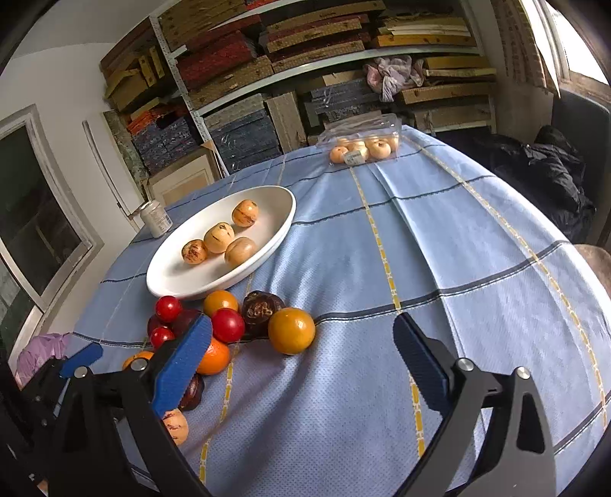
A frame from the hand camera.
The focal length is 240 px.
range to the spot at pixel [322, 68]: 105.2 cm.
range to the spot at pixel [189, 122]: 125.8 cm.
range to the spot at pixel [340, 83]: 107.7 cm.
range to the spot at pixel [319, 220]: 32.3 cm.
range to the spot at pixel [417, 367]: 7.9 cm.
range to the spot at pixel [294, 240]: 30.4 cm.
